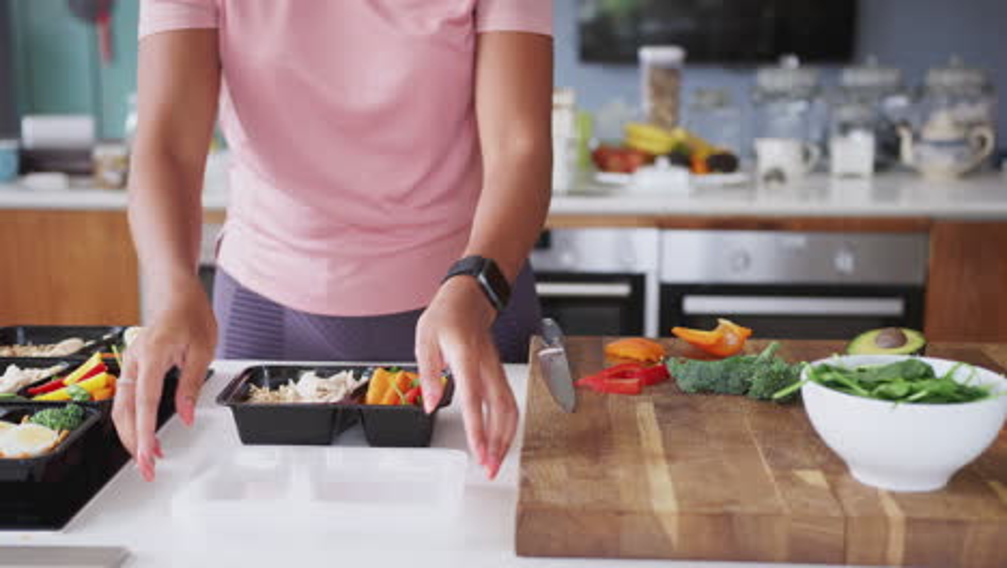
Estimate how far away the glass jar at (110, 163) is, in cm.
265.0
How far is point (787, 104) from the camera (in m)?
2.984
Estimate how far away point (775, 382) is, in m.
1.030
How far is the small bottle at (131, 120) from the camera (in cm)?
284.0
